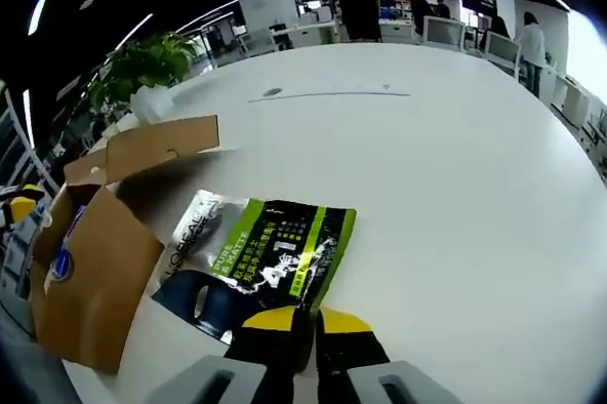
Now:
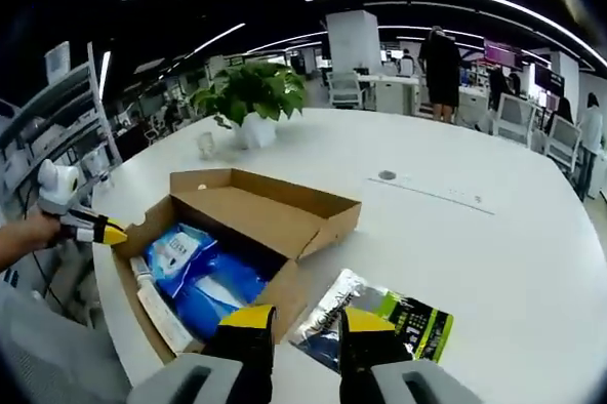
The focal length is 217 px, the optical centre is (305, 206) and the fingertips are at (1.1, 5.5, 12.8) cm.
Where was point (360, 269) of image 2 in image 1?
[221, 187]
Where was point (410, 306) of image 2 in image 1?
[278, 211]
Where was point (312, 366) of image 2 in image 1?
[168, 319]
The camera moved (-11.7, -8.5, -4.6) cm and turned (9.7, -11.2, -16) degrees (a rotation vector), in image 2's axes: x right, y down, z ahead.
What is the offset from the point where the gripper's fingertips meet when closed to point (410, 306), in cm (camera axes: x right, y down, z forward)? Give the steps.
Same point in image 1: (278, 211)
Lens distortion: too large to triangulate
Depth ≈ 21.9 cm
Right of the camera ≈ 12.6 cm
Down from the camera ≈ 12.0 cm
From the fingertips = (right, down, depth) − fingertips = (12.6, 12.0, 21.9) − (1.1, 5.5, 12.8) = (11.5, 6.5, 9.1) cm
Between the fingers? no
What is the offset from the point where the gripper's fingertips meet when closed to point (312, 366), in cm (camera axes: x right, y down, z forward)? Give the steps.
Same point in image 1: (168, 319)
Lens distortion: too large to triangulate
Depth ≈ 18.2 cm
Right of the camera ≈ 0.7 cm
Down from the camera ≈ 16.8 cm
From the fingertips = (right, down, depth) − fingertips = (0.7, 16.8, 18.2) − (1.1, 5.5, 12.8) = (-0.4, 11.3, 5.4) cm
Between the fingers? no
